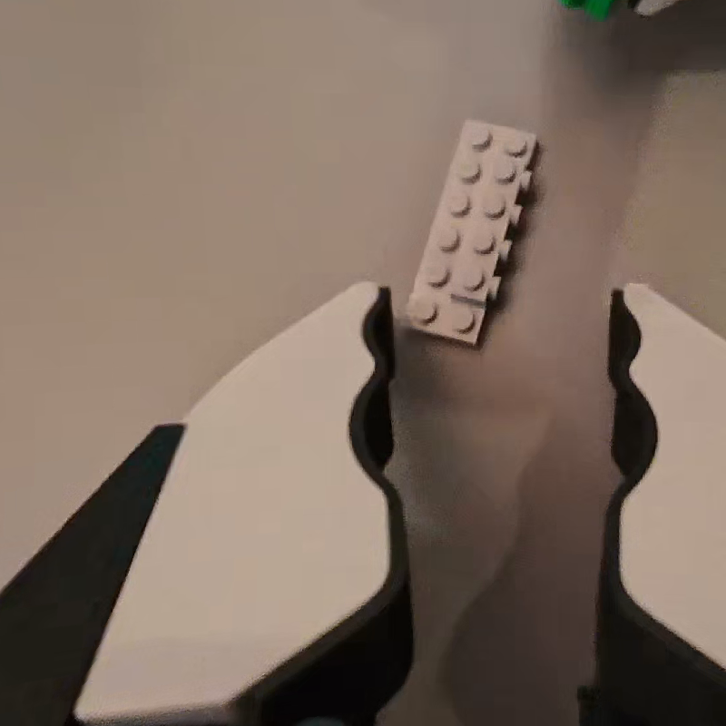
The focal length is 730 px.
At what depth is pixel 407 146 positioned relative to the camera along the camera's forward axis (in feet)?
0.535

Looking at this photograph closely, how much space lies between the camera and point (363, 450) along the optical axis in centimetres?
9.4

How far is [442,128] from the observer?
162 mm

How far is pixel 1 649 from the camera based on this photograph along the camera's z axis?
7.5 centimetres

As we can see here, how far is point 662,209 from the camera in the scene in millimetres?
144

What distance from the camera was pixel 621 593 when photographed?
6.9 cm

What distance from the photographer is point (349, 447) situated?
0.300 ft

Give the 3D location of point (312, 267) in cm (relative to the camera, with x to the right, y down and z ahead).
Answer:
(-0.9, -2.1, 16.3)

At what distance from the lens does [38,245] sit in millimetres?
181

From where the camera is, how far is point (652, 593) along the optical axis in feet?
0.223
